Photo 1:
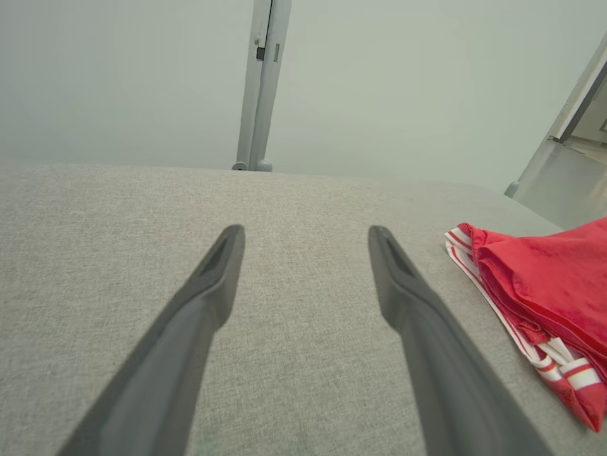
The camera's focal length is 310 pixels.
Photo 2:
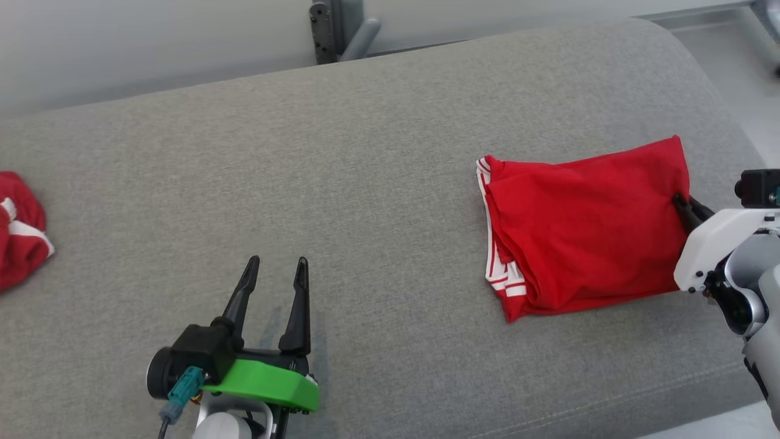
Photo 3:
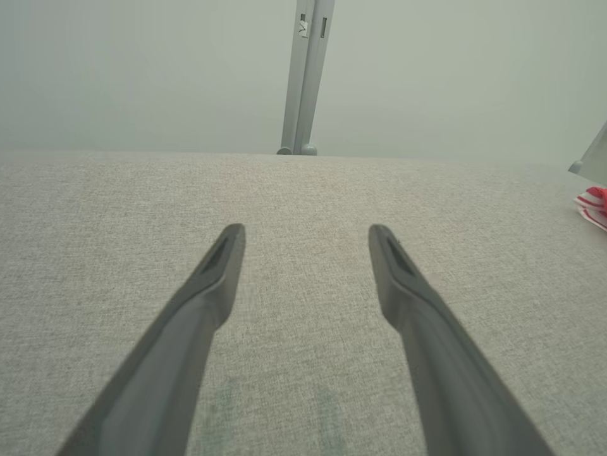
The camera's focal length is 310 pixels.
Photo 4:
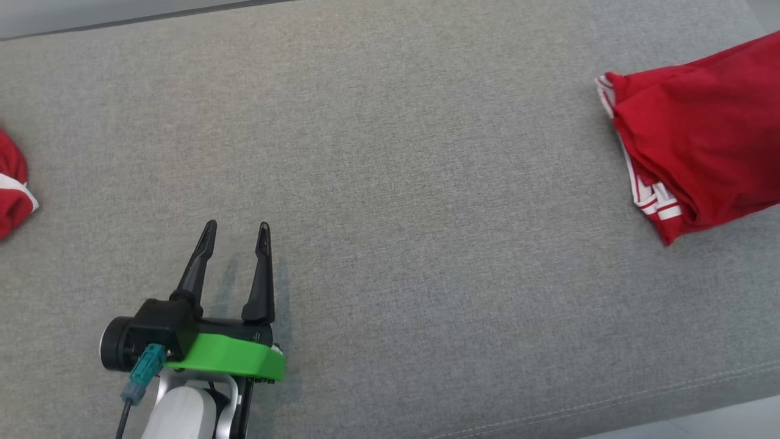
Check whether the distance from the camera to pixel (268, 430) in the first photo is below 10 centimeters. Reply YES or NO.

NO.

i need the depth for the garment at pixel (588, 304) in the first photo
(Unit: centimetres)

26.4 centimeters.

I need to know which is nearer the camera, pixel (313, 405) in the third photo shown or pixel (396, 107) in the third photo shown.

Closer: pixel (313, 405) in the third photo shown

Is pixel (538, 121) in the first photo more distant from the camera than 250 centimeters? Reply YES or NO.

NO.

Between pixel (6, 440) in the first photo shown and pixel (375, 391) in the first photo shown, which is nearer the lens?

pixel (6, 440) in the first photo shown

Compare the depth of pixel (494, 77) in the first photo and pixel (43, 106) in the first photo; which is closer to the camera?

Pixel (43, 106) in the first photo, by the look of it.

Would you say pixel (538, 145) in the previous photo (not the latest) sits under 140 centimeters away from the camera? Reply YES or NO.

YES.

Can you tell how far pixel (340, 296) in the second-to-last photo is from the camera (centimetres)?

About 20.0 centimeters from the camera.

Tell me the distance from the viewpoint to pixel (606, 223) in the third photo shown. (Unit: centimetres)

Estimated at 35.9 centimeters.

